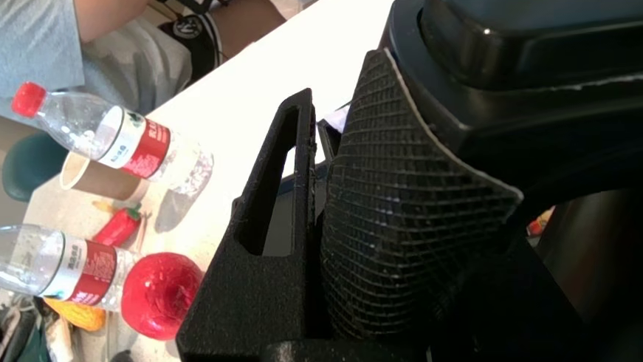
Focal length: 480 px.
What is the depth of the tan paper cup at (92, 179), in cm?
61.7
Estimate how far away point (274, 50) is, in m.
0.58
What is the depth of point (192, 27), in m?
1.25
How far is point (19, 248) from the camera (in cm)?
44.6
